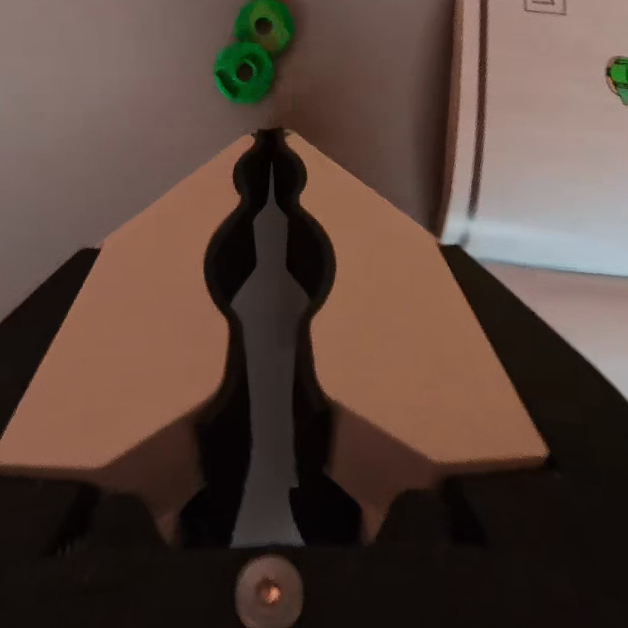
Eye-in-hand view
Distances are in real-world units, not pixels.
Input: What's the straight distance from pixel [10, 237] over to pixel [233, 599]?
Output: 12.4 centimeters.
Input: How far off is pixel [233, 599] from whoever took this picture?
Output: 5.7 centimeters.
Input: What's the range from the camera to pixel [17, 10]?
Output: 13.9 centimeters.
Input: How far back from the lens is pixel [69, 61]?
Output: 14.2 centimeters.
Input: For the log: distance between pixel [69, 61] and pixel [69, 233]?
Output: 4.6 centimeters.
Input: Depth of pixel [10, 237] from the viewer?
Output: 14.7 centimeters.
